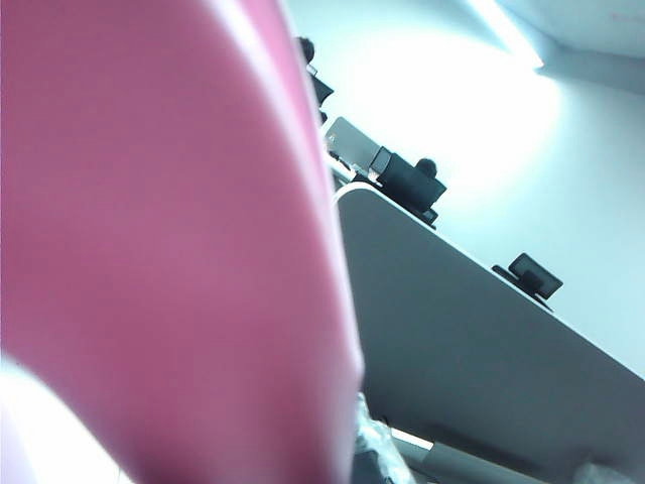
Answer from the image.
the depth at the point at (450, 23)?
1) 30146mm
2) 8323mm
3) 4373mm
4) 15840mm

3) 4373mm

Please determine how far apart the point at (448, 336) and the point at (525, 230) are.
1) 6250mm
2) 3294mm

2) 3294mm

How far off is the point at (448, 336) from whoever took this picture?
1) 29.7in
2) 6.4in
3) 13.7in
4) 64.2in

1) 29.7in

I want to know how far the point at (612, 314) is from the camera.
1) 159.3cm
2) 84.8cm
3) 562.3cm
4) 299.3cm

4) 299.3cm

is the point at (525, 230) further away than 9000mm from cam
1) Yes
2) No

2) No

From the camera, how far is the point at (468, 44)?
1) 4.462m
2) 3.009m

1) 4.462m

